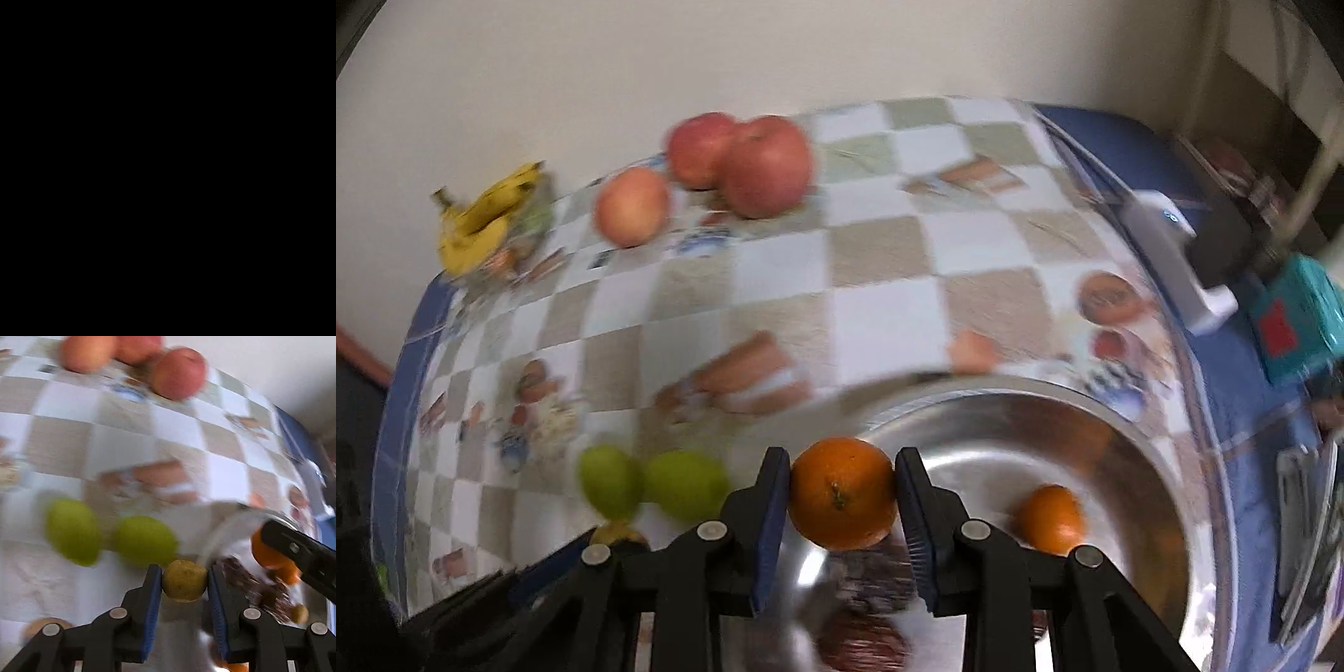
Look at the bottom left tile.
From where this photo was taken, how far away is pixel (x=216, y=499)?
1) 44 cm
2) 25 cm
2
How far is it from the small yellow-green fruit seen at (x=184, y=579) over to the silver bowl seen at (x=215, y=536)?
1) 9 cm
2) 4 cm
1
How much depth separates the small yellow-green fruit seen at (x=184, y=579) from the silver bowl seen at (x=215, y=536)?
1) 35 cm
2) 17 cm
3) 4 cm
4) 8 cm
4
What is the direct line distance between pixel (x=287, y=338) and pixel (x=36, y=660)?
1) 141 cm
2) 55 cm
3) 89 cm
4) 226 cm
2
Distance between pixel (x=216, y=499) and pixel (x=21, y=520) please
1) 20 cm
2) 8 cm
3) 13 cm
1
